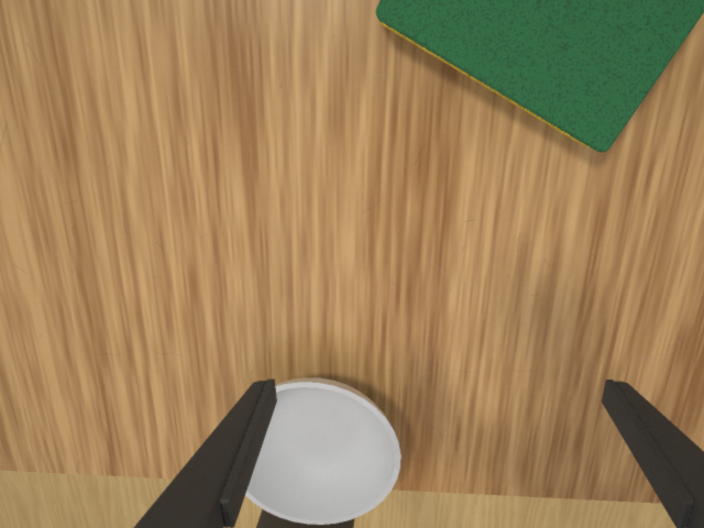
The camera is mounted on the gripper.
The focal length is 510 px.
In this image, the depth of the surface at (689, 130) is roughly 0.220 metres.
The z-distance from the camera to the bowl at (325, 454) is 0.300 metres.
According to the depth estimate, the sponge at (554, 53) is 0.194 metres from the camera.
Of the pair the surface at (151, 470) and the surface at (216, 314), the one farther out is the surface at (151, 470).
